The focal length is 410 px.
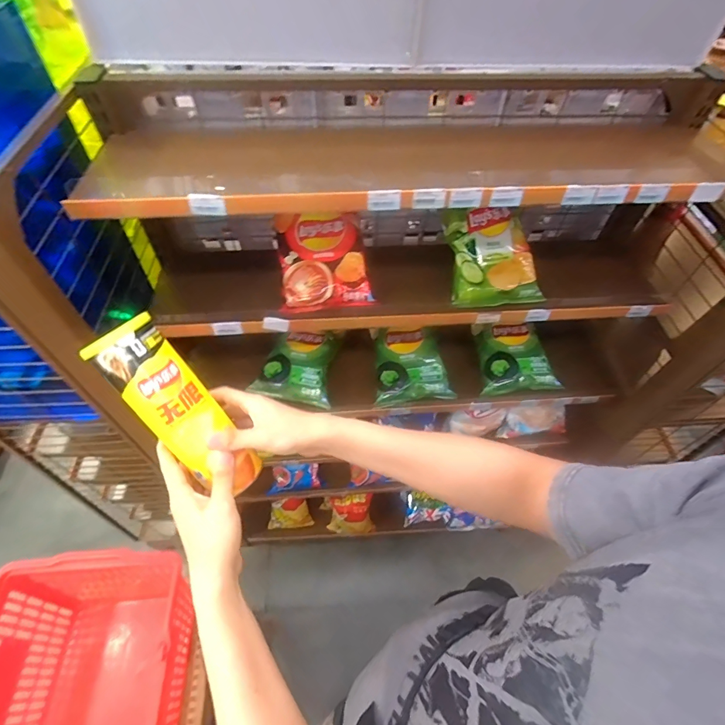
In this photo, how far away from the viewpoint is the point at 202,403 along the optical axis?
0.442 metres

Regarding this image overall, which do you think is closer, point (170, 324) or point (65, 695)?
point (170, 324)

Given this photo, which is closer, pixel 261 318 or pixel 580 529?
pixel 580 529

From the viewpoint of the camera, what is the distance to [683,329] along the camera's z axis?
81.7 centimetres

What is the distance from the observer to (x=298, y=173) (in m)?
0.748

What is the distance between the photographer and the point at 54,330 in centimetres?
51.8

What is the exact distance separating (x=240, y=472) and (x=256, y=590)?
1.279 metres

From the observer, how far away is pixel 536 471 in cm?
43.5

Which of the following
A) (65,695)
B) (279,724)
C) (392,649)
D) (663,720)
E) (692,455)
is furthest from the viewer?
(692,455)

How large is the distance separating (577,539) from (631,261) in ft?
2.550

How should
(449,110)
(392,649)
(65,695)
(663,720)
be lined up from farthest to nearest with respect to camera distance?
(65,695)
(449,110)
(392,649)
(663,720)

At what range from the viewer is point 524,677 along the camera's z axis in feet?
0.947

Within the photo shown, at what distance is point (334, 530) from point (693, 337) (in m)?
1.190

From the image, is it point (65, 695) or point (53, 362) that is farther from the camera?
point (65, 695)

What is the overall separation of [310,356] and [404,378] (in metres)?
0.206

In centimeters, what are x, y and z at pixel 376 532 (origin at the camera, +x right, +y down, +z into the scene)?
(5.2, 63.5, 154.6)

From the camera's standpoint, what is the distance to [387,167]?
0.739 meters

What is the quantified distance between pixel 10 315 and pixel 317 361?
1.692 feet

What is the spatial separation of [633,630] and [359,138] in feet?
2.403

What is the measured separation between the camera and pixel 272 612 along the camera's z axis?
4.891 feet

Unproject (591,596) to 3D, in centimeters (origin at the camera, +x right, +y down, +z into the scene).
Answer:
(15.5, 15.9, 28.1)

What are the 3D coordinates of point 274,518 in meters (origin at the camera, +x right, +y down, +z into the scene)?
(-0.309, 0.550, 1.455)

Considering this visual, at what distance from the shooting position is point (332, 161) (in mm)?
736
